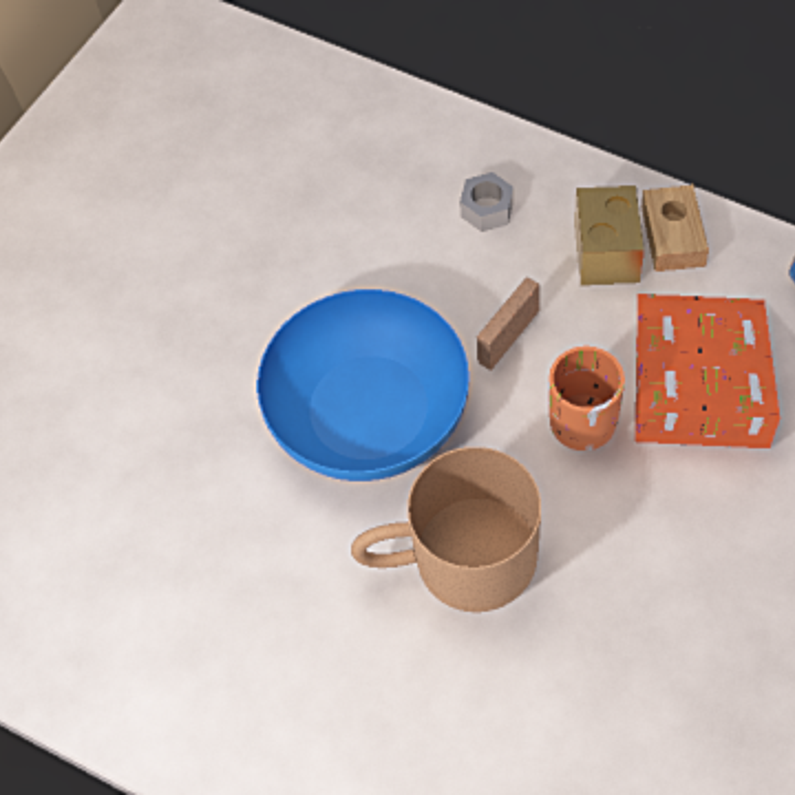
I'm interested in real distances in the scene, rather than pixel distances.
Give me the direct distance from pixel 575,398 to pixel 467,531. 13.2cm.
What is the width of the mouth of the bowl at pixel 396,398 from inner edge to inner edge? 14.6cm.
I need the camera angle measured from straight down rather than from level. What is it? 29 deg.
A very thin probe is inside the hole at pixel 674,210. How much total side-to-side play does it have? 2.0cm.
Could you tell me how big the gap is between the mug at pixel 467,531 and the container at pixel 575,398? 6.0cm.
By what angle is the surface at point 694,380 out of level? 20 deg.
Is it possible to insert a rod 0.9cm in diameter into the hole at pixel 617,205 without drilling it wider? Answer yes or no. Yes.
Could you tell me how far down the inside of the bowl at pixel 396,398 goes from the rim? 4.3cm.
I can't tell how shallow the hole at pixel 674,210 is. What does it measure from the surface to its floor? 1.7cm.
